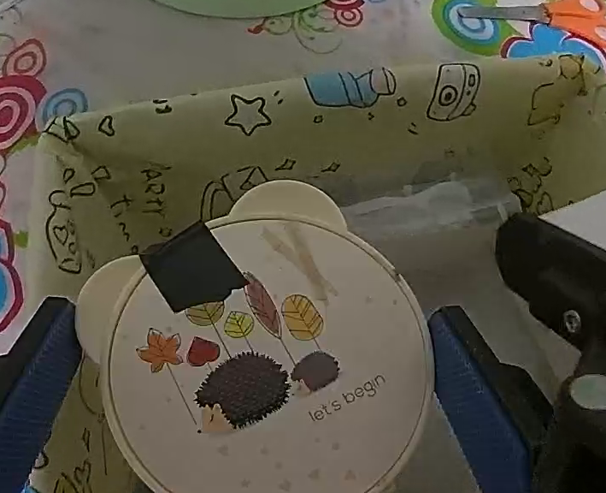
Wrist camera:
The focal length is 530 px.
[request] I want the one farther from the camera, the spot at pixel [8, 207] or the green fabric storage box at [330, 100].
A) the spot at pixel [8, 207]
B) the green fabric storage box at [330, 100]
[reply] A
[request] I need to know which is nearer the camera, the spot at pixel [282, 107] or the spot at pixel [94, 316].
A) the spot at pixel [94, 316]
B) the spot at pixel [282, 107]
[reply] A
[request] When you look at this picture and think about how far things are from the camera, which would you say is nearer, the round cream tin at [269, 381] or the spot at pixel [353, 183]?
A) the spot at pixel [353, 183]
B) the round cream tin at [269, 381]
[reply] B
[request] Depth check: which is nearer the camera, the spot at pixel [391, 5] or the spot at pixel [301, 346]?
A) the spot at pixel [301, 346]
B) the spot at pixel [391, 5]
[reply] A
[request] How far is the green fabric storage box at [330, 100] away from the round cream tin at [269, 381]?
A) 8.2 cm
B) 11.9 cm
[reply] A
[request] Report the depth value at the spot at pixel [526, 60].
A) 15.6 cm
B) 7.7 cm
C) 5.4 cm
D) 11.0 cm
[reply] A
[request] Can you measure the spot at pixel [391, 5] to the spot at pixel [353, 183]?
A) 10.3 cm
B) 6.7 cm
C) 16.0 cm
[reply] C
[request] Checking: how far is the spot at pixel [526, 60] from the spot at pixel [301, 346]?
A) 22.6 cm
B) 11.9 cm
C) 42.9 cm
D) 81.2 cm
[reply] B
